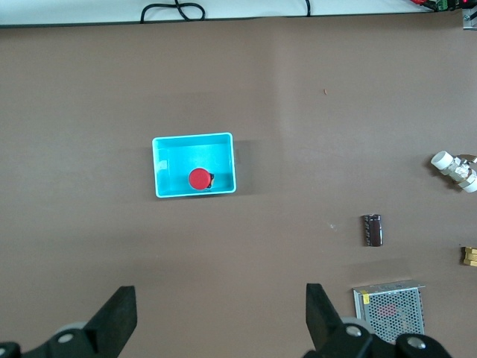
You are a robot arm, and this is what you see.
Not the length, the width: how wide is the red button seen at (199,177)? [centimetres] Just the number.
3.9
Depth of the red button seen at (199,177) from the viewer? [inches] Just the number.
20.0
